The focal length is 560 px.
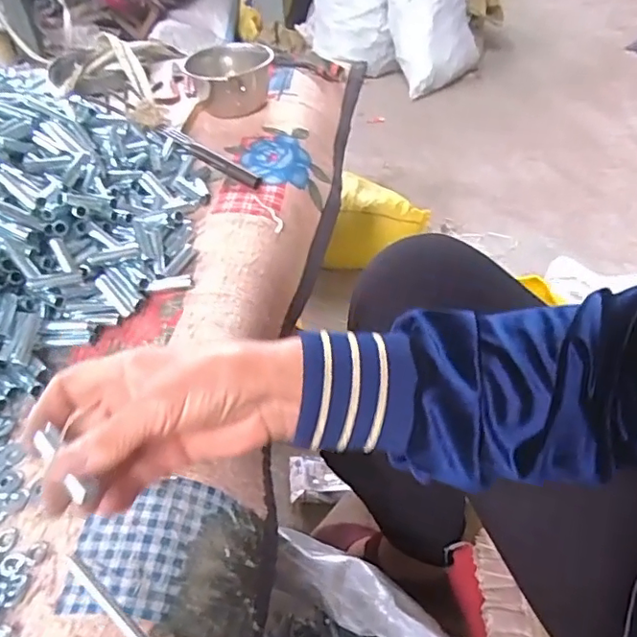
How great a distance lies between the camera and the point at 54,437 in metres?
0.29

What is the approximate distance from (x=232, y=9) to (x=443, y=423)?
246.8 centimetres

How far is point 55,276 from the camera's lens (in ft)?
1.56

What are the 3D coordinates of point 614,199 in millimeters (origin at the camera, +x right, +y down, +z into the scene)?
(813, -328, 1539)

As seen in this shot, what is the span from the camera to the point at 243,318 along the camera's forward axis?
0.48 meters

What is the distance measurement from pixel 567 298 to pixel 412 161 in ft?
3.38

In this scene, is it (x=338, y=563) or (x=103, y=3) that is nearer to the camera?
(x=338, y=563)

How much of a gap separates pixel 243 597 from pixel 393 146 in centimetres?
163.9

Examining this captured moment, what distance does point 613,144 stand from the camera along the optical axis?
1782mm

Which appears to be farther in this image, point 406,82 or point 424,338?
point 406,82

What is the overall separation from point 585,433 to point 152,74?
0.88m

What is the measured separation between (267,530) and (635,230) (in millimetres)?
1351

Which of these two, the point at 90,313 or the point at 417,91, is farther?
the point at 417,91

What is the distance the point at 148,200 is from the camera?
23.24 inches

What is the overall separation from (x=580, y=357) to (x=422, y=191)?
4.447ft

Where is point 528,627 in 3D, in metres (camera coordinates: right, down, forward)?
(0.174, 0.257, 0.465)

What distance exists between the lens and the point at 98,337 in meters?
0.47

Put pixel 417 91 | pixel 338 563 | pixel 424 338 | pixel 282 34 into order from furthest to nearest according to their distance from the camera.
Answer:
pixel 282 34 > pixel 417 91 > pixel 338 563 > pixel 424 338

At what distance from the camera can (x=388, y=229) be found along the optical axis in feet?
4.21

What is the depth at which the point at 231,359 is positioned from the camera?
0.29 metres

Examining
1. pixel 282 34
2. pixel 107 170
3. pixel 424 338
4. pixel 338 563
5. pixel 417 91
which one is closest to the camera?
pixel 424 338

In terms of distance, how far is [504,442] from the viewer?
0.32 m

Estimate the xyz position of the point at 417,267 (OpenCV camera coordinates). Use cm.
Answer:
(8.8, -4.6, 49.9)
